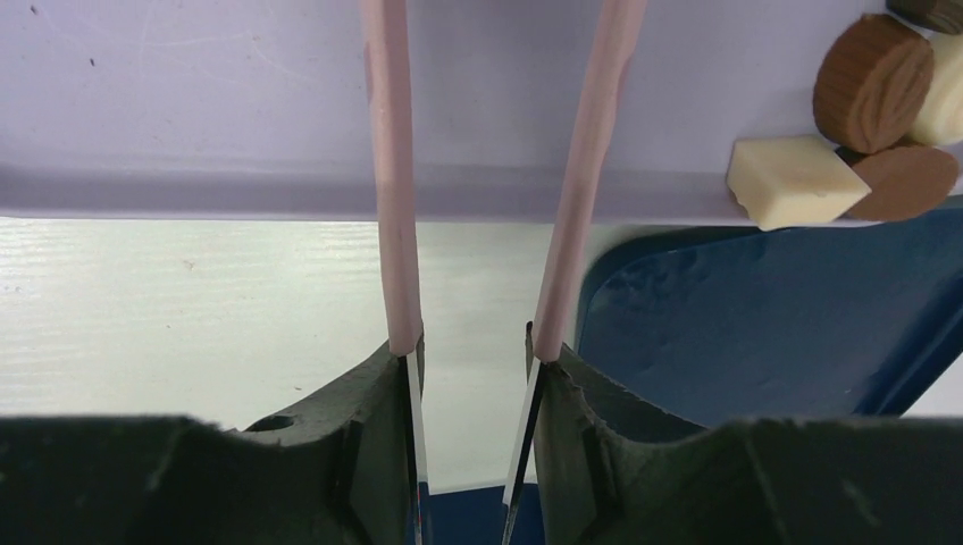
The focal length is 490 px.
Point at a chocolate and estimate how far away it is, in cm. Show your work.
Pixel: (873, 78)
Endpoints: (825, 60), (920, 108)
Size in pixels = sqrt((920 - 825)^2 + (108 - 60)^2) = 106 px
Real size: about 2.8 cm
Depth = focal length * real size / size in pixels = 490 * 2.8 / 106 = 12.9 cm
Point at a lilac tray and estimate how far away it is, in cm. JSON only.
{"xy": [185, 107], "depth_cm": 12.0}
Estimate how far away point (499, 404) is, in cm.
22.7
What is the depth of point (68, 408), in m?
0.190
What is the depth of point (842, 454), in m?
0.033
